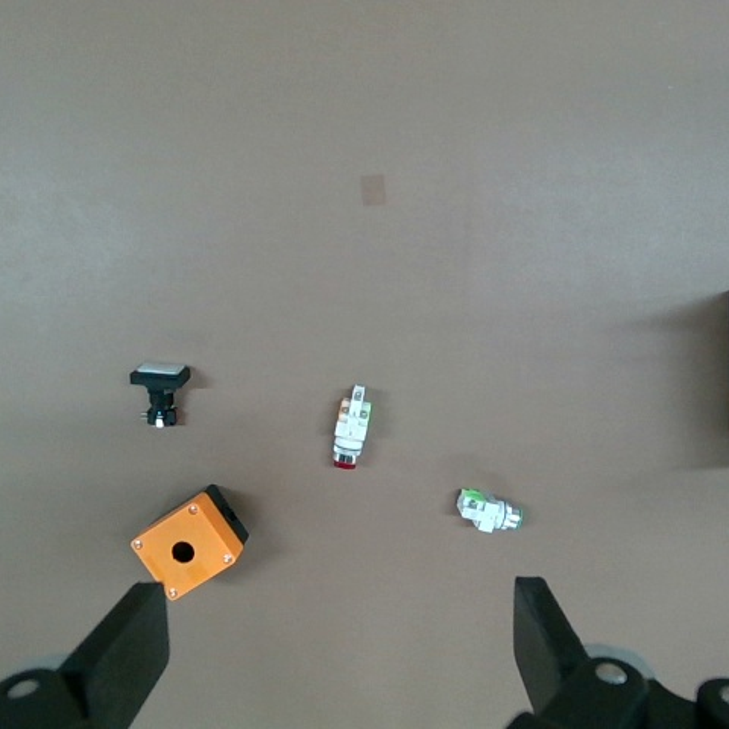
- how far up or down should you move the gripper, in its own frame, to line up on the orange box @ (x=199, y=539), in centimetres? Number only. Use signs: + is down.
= 13.3
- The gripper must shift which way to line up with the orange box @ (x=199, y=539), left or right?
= left
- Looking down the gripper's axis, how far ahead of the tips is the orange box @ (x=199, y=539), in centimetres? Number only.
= 38.6
